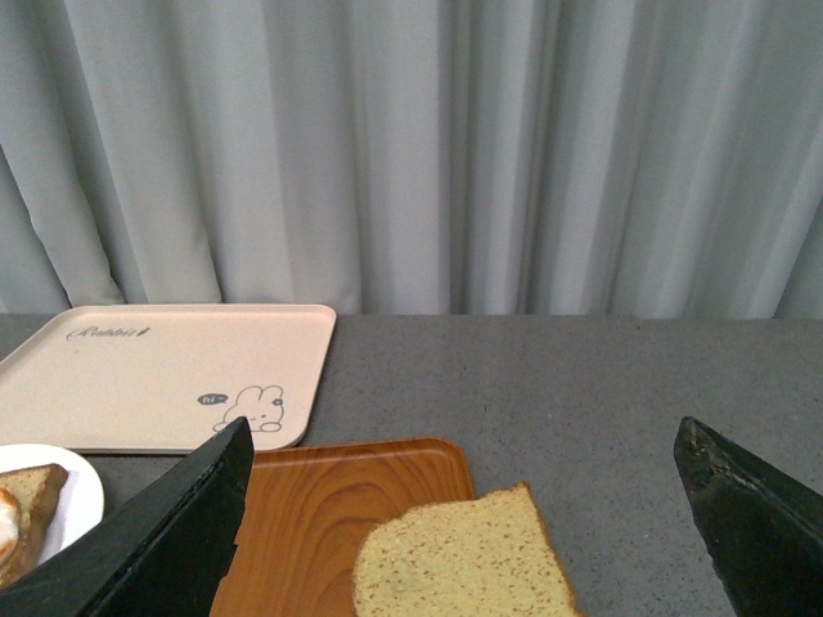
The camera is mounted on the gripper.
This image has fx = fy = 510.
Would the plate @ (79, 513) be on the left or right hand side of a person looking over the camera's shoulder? left
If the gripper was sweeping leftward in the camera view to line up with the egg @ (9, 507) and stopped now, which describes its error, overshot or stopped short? stopped short
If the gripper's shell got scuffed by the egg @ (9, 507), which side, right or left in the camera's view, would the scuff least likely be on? right
